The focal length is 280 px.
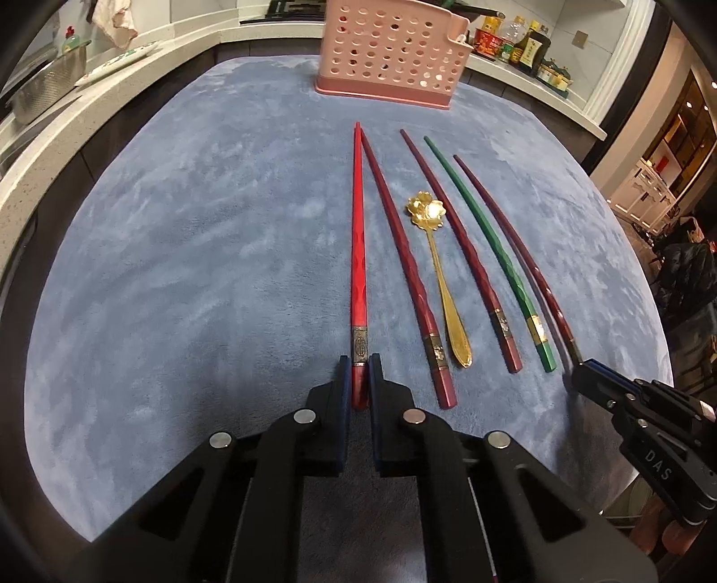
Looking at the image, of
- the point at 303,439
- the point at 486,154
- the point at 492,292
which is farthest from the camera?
the point at 486,154

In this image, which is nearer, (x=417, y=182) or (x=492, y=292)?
(x=492, y=292)

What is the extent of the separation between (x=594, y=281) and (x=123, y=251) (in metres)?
0.40

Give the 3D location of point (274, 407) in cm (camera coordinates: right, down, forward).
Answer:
(-3.9, 5.4, 11.5)

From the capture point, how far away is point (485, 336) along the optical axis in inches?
5.86

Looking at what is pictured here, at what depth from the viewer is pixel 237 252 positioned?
149 millimetres

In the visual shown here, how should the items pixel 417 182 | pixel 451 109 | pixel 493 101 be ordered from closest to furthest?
pixel 417 182 < pixel 451 109 < pixel 493 101

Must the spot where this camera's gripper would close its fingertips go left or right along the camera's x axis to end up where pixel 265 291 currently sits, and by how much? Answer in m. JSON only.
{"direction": "left", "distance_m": 0.050}

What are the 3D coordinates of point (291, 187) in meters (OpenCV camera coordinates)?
(-0.048, -0.073, 0.180)

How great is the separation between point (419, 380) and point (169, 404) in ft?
0.42

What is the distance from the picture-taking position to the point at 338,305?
0.473 feet

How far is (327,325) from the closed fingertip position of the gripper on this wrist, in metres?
0.02

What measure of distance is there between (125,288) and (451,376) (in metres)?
0.20

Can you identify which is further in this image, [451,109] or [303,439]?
[451,109]

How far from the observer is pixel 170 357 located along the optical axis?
0.12 m

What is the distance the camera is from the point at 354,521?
9.3 centimetres

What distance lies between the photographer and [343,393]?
9.4 centimetres

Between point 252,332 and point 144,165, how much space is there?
0.666 ft

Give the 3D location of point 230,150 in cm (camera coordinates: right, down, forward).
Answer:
(-10.9, -11.9, 19.4)

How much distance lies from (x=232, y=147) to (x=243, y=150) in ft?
0.04

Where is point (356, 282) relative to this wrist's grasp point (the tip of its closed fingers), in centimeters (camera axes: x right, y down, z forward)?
(-0.1, -3.9, 2.0)

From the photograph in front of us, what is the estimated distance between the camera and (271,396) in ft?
0.38

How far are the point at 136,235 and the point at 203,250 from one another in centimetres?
6.3

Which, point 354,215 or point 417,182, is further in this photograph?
point 417,182

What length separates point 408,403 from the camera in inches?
3.50

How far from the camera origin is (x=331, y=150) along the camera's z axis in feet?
0.69

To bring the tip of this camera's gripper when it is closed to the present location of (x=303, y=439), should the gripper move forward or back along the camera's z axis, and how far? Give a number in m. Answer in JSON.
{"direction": "back", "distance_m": 0.060}
